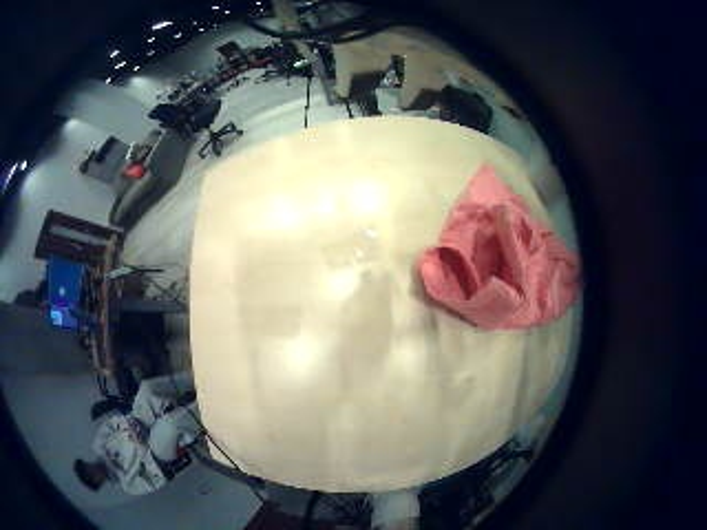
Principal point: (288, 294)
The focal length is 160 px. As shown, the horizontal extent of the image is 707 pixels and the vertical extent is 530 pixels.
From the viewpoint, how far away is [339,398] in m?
0.201

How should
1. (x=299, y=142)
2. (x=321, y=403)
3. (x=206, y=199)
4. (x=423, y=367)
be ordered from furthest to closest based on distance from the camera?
(x=206, y=199), (x=299, y=142), (x=321, y=403), (x=423, y=367)

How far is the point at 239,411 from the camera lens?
254 millimetres

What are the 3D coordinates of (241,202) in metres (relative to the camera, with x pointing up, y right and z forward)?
(0.187, -0.095, 0.302)

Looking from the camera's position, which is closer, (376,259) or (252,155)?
(376,259)

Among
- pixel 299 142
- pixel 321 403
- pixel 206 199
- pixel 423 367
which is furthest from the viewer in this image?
pixel 206 199

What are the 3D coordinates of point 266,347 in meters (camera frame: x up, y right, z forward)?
(-0.084, -0.035, 0.248)

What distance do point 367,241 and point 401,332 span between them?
12.9 centimetres

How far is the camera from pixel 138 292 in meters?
1.648

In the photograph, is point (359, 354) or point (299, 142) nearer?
point (359, 354)

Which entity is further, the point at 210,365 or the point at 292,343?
the point at 210,365

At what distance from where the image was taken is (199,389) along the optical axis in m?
0.293

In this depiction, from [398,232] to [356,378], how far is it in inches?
8.21

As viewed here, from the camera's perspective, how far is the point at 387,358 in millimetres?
186

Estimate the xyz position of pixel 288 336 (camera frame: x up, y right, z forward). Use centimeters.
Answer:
(-6.3, -0.1, 23.7)

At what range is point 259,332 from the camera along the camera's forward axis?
10.02 inches

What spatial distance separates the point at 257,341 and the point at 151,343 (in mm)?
1986

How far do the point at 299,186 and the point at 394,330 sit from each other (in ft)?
0.894

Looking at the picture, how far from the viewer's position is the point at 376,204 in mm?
209

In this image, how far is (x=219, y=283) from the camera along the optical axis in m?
0.296

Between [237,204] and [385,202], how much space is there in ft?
0.897

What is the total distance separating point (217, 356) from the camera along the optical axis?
11.08 inches

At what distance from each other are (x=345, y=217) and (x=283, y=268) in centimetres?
12.1
